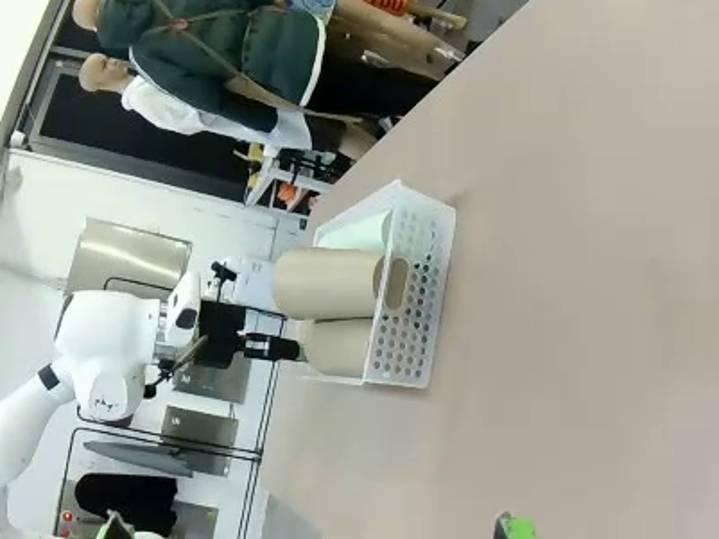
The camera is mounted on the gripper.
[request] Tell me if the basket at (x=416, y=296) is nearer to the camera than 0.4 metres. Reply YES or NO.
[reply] NO.
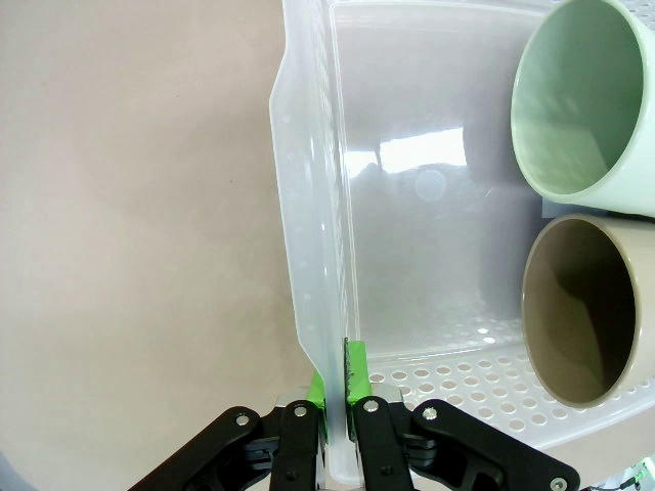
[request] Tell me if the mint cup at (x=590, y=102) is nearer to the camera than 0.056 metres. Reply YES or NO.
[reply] NO.
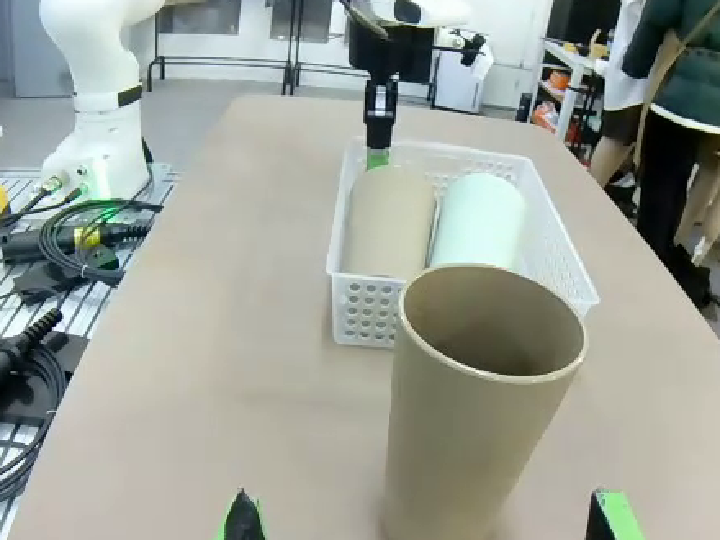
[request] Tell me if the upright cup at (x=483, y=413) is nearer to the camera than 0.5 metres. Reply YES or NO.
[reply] YES.
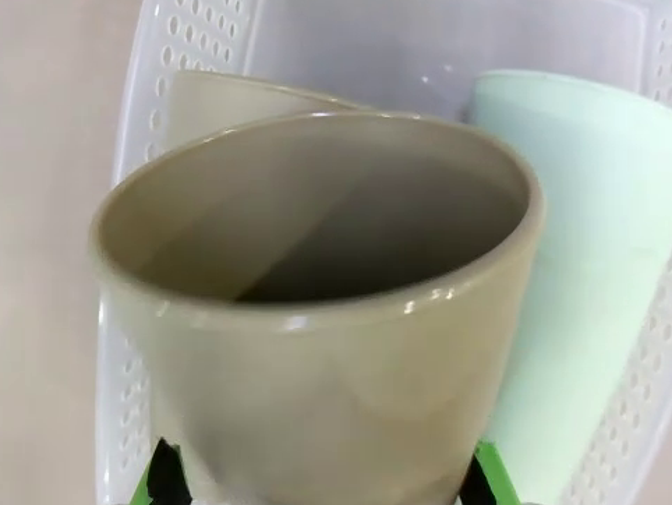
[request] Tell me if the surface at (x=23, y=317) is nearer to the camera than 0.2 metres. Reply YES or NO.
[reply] NO.
